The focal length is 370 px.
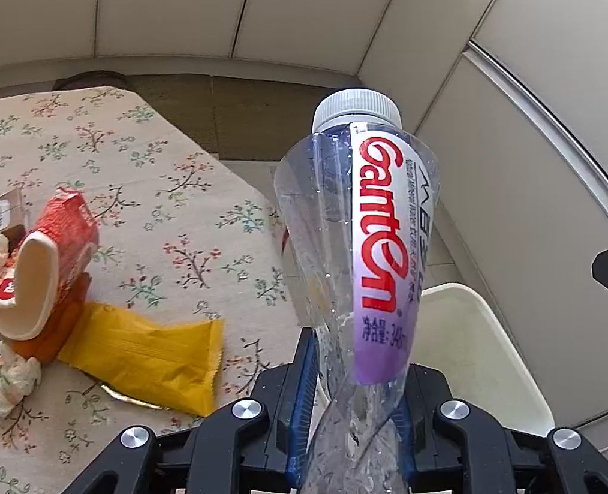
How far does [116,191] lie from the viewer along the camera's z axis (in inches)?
13.62

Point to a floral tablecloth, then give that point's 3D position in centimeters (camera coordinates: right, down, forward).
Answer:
(126, 157), at (-20.2, -9.9, 37.5)

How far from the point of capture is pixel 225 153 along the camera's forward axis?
0.819 m

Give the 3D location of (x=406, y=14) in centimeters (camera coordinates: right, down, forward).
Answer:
(25.4, -62.4, 82.1)

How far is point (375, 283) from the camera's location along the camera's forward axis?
80mm

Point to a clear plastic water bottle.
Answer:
[363,241]

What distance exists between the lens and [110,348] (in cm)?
23.4

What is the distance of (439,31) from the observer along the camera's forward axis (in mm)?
713

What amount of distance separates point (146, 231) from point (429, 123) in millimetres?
682

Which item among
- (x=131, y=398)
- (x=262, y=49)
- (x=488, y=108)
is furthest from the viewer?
(x=262, y=49)

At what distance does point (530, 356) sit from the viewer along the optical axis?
21.30 inches

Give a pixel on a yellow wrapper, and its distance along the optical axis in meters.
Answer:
[150,359], 0.238 meters

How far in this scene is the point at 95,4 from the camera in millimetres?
683

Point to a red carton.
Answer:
[69,235]

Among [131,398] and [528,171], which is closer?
[131,398]

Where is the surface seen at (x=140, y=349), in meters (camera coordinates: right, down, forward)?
(-0.118, 0.072, 0.239)

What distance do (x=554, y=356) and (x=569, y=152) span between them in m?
0.338

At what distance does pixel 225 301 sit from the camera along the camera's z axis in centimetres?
30.4

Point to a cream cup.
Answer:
(30,289)

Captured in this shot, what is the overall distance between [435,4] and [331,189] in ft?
2.940

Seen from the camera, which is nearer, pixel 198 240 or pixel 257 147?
pixel 198 240

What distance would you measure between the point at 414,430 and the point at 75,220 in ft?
0.786
